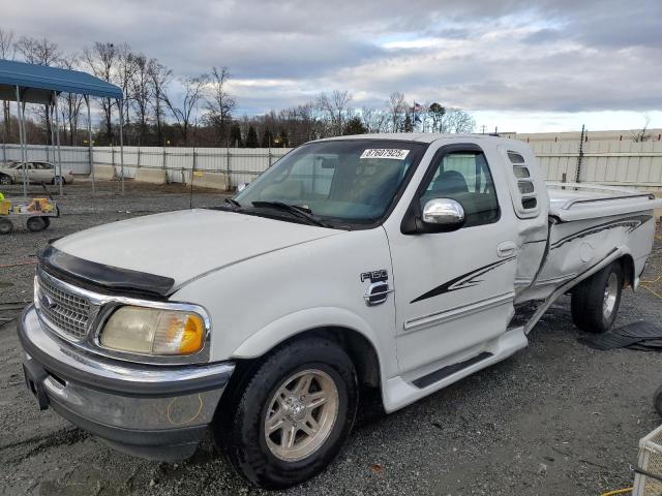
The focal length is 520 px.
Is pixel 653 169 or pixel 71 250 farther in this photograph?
pixel 653 169

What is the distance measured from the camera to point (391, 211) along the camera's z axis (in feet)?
10.3

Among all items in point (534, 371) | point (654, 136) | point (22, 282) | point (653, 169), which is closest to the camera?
point (534, 371)

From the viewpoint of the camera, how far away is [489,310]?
377 cm

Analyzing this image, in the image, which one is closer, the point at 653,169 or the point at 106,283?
the point at 106,283

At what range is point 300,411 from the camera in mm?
2740

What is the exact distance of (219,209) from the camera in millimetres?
3807

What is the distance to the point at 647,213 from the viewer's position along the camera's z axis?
583cm

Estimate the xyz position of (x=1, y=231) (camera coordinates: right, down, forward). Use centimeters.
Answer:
(-718, -35, 1127)

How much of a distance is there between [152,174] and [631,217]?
3246 centimetres

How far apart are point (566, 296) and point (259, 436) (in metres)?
5.66

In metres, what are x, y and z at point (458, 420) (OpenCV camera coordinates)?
(0.90, 1.21, 3.63)

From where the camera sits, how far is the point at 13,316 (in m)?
5.58

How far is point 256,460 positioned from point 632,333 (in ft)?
15.0

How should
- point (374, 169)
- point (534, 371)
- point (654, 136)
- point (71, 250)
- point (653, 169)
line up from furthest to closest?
point (654, 136)
point (653, 169)
point (534, 371)
point (374, 169)
point (71, 250)

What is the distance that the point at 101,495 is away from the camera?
8.89 feet

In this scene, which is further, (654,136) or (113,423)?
(654,136)

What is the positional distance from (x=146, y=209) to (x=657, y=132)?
27812mm

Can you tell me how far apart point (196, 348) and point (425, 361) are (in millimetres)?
1629

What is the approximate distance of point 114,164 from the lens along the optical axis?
39.0m

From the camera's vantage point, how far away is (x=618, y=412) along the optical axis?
3.83 metres

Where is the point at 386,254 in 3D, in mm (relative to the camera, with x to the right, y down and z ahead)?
(320, 39, 2986)

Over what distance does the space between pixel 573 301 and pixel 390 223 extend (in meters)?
3.35
